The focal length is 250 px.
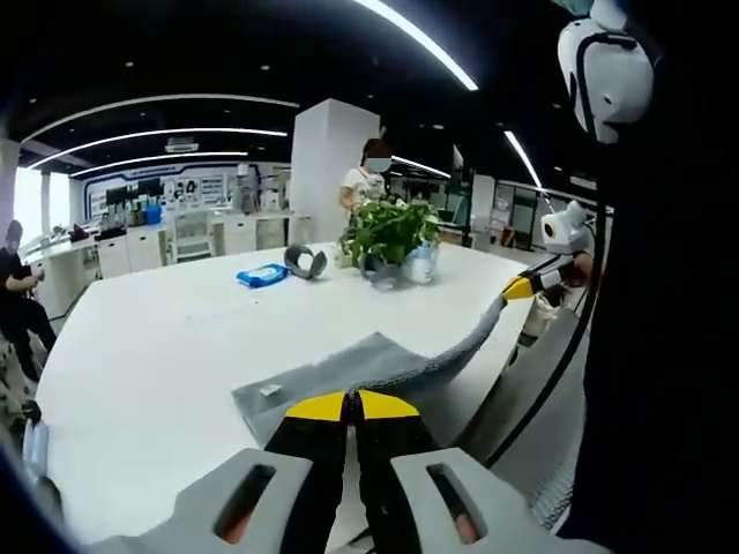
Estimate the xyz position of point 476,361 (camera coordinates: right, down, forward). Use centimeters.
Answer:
(24.7, 17.5, 46.6)

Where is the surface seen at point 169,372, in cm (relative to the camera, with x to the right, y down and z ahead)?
(-35.7, 16.9, 32.5)

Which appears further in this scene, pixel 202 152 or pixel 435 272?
pixel 202 152

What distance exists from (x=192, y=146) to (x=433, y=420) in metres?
7.181

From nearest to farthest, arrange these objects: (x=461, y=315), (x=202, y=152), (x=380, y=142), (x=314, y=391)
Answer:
(x=314, y=391) → (x=461, y=315) → (x=380, y=142) → (x=202, y=152)

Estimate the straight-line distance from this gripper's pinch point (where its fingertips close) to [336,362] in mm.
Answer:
334

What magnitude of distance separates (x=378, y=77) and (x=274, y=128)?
2.849m

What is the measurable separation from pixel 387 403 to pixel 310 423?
33 mm

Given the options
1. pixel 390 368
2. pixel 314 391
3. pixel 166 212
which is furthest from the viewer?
pixel 166 212

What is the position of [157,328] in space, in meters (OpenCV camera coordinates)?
(-0.504, 0.117, 0.439)

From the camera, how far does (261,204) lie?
3471 mm

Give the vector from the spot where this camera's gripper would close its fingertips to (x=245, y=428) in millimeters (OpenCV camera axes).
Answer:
(-159, 156, 143)

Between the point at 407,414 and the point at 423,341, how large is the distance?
0.480 m

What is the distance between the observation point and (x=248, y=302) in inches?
25.26

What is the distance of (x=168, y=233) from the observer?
2.101 m

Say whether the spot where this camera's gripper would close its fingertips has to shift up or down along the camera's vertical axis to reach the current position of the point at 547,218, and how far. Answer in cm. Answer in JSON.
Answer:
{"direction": "up", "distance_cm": 15.1}

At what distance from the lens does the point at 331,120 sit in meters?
3.045

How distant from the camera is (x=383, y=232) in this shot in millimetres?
873

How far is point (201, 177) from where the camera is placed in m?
5.008

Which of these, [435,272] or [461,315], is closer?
[461,315]

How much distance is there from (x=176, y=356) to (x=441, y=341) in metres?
0.587

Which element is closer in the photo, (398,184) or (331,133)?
(331,133)

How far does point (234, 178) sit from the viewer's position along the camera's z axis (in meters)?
5.597

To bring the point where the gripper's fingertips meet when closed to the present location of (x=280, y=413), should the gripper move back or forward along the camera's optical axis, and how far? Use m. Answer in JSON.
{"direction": "forward", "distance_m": 0.181}

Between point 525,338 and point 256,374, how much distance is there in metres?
1.258

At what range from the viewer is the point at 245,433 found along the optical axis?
259 mm

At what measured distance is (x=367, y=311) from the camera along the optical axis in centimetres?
66.2
